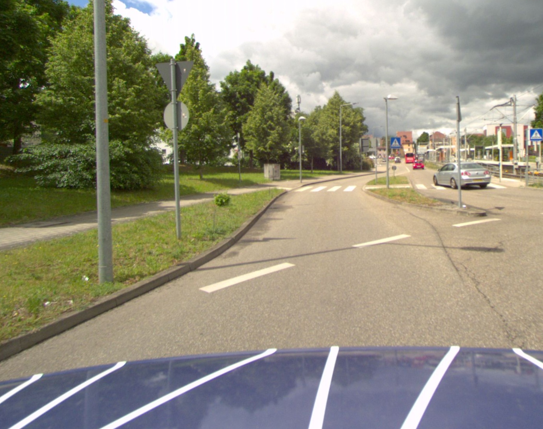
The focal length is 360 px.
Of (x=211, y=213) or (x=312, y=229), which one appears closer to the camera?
(x=312, y=229)

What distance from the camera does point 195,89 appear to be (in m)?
22.4

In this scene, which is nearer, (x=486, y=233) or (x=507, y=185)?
(x=486, y=233)

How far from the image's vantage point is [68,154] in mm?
15784

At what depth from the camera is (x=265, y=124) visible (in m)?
30.8

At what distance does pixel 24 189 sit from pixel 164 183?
5.70 m

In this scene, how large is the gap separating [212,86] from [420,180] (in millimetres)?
16552

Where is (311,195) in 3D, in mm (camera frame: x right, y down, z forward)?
(2325, -1038, 19116)

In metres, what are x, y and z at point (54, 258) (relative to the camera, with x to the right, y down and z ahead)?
(-3.65, 0.69, 7.17)

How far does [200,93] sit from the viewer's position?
21450 mm

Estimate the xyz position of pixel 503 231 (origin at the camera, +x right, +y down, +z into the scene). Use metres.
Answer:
(5.31, 0.43, 7.39)

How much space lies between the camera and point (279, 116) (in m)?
30.2

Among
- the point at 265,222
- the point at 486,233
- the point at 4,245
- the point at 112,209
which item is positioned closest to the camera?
the point at 486,233

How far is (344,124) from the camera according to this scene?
139 ft

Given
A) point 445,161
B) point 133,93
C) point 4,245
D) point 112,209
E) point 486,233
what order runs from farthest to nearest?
point 445,161 → point 133,93 → point 112,209 → point 4,245 → point 486,233

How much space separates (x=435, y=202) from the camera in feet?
39.3

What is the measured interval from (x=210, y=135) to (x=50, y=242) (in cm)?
1485

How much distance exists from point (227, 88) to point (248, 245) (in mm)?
29070

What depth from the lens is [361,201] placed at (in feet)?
48.9

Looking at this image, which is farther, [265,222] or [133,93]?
[133,93]

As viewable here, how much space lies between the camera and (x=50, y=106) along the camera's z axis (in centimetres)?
1545

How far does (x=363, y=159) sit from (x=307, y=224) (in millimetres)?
41781

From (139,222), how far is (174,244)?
3988 mm
